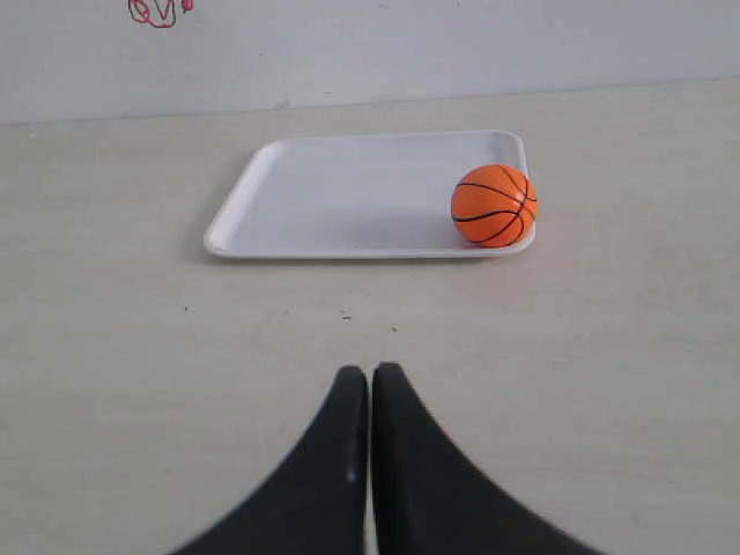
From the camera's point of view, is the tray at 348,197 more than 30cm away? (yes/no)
yes
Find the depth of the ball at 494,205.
about 38.2cm
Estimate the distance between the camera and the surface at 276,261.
about 44.3cm
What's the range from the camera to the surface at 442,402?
about 31.9cm
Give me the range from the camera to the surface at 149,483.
about 30.3cm
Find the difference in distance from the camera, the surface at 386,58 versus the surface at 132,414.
about 29.2cm
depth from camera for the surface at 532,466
about 28.3cm
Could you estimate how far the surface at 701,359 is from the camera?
about 32.2cm
